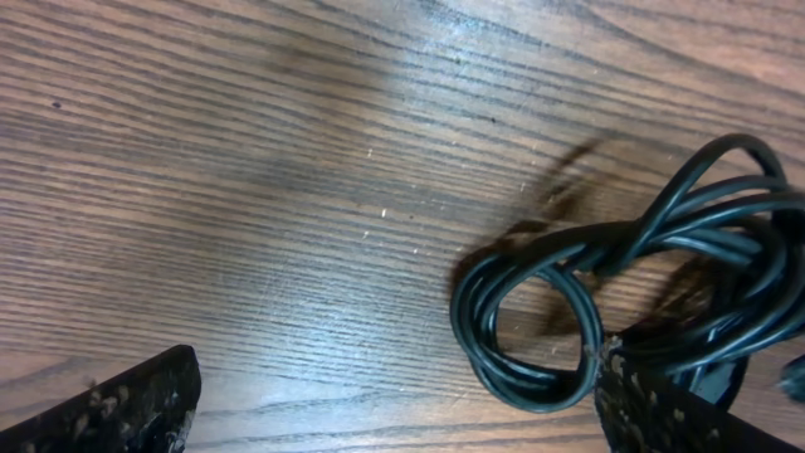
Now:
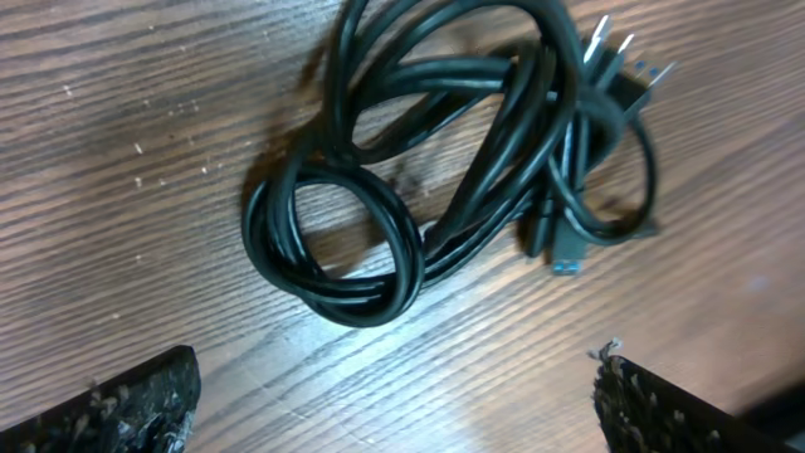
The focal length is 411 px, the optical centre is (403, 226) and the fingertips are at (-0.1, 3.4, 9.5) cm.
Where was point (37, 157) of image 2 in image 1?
[309, 183]
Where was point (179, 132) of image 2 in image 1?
[418, 217]
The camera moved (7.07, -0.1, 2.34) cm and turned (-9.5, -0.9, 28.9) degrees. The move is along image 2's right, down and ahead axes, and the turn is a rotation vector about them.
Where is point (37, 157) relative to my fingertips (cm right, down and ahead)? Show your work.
Same point in image 1: (309, 183)
Lens distortion: small
With the camera's turn undone = (309, 183) rotated by (9.5, 0.9, -28.9) degrees = (287, 166)
Disparity in x = 287 - 37 = 250 px
Pixels from centre = 287 - 403 = -116 px
Depth = (focal length * move right - pixels from centre * move ahead) / disparity = (411 * 7.07 - (-116) * 2.34) / 250 = (2905.77 - (-271.44)) / 250 = 3177.21 / 250 = 12.7 cm
Right of the camera ≈ -11.5 cm
Down from the camera ≈ -2.2 cm
From the fingertips = (right, down, depth) - fingertips = (-11.5, -2.2, 12.7) - (-0.1, 3.4, 9.5) = (-11.4, -5.6, 3.2) cm
Would closing now pinch that exact spot? no
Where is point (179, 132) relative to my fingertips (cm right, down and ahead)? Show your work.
Same point in image 1: (418, 217)
Lens distortion: small
With the camera's turn undone = (418, 217) rotated by (9.5, 0.9, -28.9) degrees = (401, 143)
Disparity in x = 401 - 179 = 222 px
Pixels from centre = 401 - 403 = -2 px
Depth = (focal length * move right - pixels from centre * move ahead) / disparity = (411 * 7.07 - (-2) * 2.34) / 222 = (2905.77 - (-4.68)) / 222 = 2910.45 / 222 = 13.1 cm
Right of the camera = (x - centre x) * depth / focal length = (179 - 403) * 13.1 / 411 = -7.1 cm
Down from the camera = (y - centre y) * depth / focal length = (132 - 226) * 13.1 / 411 = -3.0 cm
From the fingertips = (right, down, depth) - fingertips = (-7.1, -3.0, 13.1) - (-0.1, 3.4, 9.5) = (-7.0, -6.4, 3.6) cm
Would closing now pinch that exact spot? no
